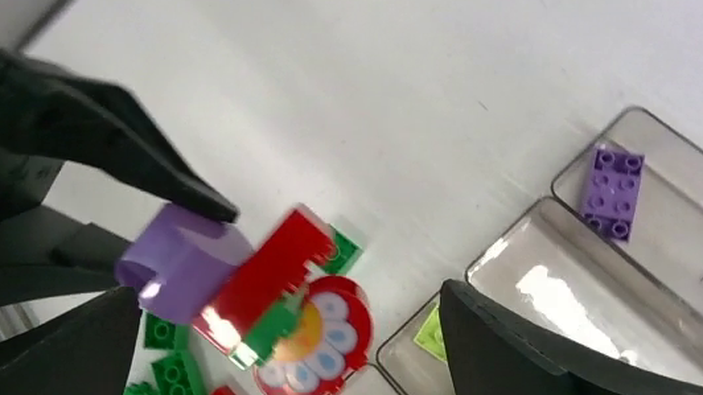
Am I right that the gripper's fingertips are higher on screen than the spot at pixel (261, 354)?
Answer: Yes.
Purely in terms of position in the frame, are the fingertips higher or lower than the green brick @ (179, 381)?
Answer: In the frame, the fingertips appear higher than the green brick @ (179, 381).
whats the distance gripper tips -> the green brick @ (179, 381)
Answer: It's 309 mm.
